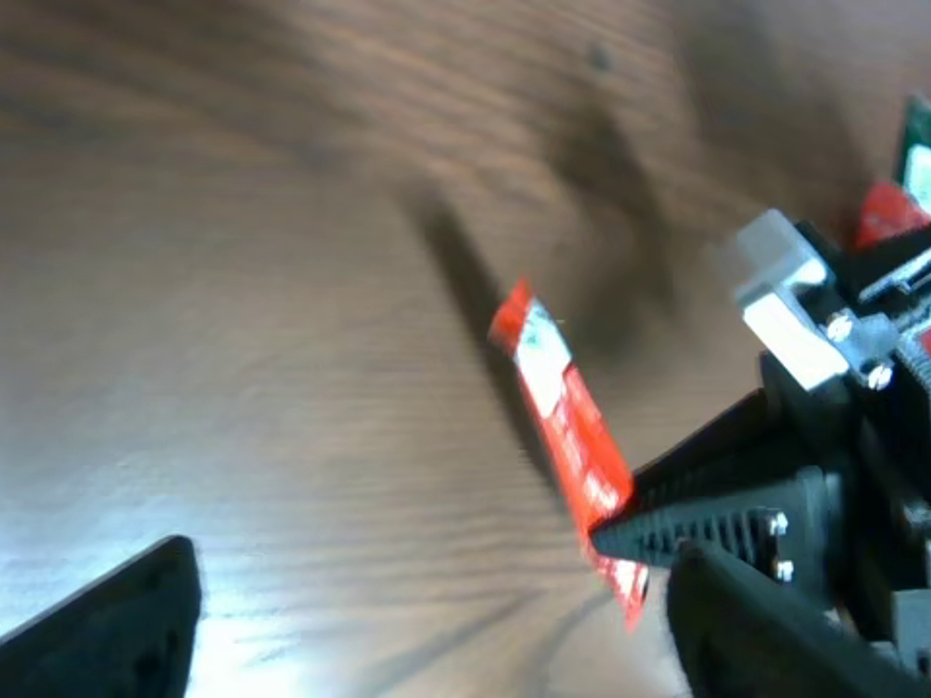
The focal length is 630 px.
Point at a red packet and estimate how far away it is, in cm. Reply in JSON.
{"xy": [590, 466], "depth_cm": 21.9}
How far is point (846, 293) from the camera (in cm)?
16.7
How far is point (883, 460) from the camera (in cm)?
18.1
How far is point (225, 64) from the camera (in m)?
0.221
